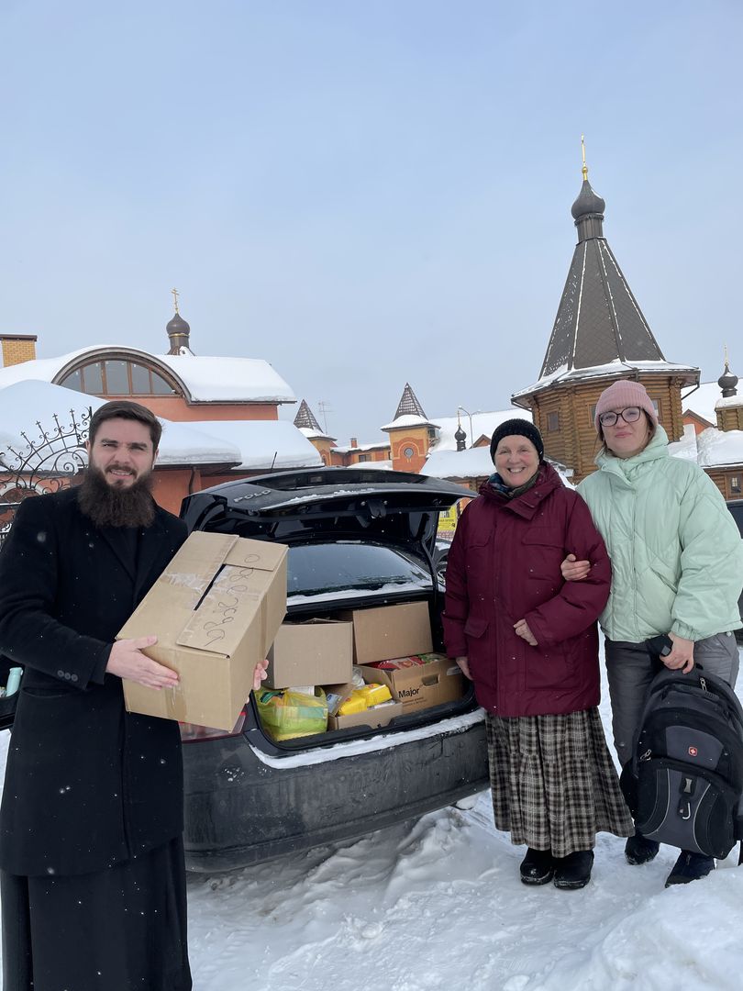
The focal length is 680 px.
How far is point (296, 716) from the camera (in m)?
2.811
